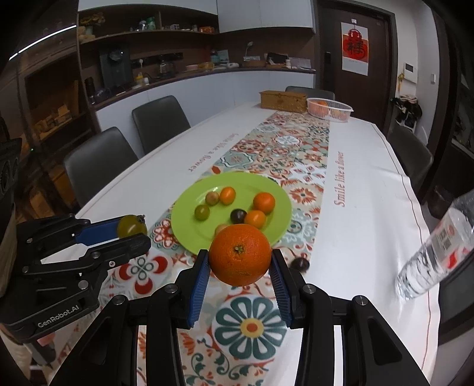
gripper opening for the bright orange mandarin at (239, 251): 4.0 cm
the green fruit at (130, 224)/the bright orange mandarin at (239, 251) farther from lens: the green fruit
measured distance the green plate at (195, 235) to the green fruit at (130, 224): 17.2 cm
